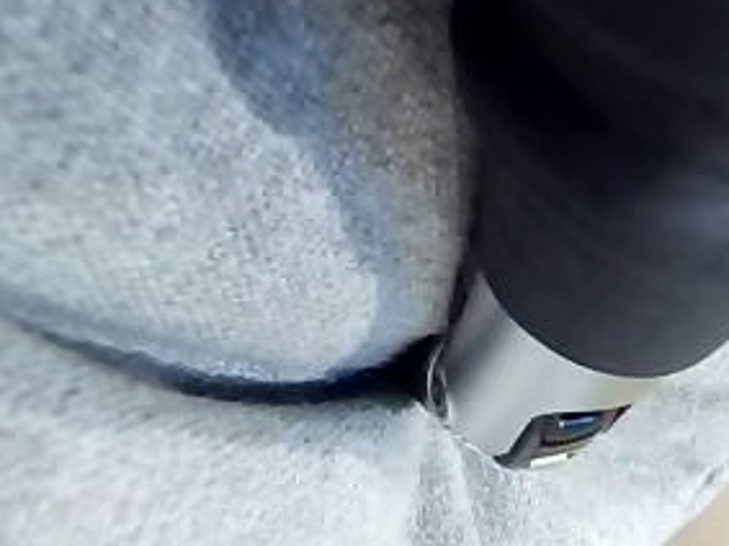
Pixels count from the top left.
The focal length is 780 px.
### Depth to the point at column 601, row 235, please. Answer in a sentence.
Looking through the camera, the point at column 601, row 235 is about 6.9 cm away.

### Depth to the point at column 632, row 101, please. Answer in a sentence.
Looking through the camera, the point at column 632, row 101 is about 6.2 cm away.

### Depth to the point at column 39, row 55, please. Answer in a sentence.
Looking through the camera, the point at column 39, row 55 is about 7.5 cm away.

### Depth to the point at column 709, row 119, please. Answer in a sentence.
Looking through the camera, the point at column 709, row 119 is about 5.8 cm away.

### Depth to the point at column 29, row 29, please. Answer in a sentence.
Looking through the camera, the point at column 29, row 29 is about 7.5 cm away.

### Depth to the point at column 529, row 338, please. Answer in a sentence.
Looking through the camera, the point at column 529, row 338 is about 7.6 cm away.

